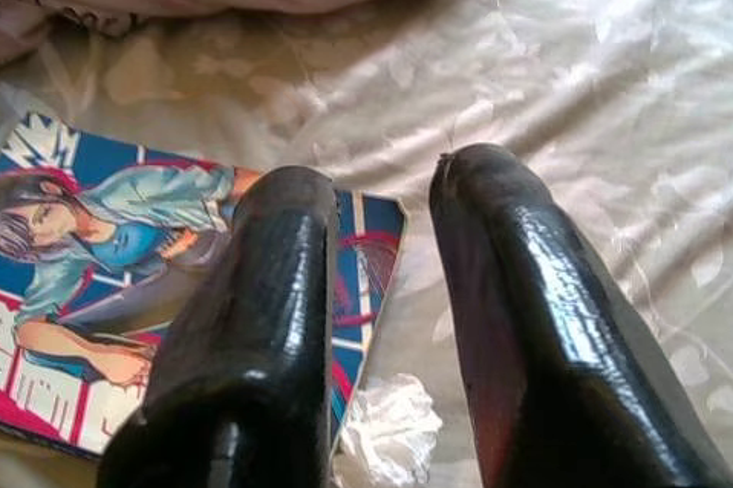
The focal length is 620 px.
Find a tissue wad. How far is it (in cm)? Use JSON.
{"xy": [381, 448], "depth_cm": 25.0}
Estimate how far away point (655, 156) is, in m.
0.370
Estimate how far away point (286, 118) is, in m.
0.363
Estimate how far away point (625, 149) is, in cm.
37.3
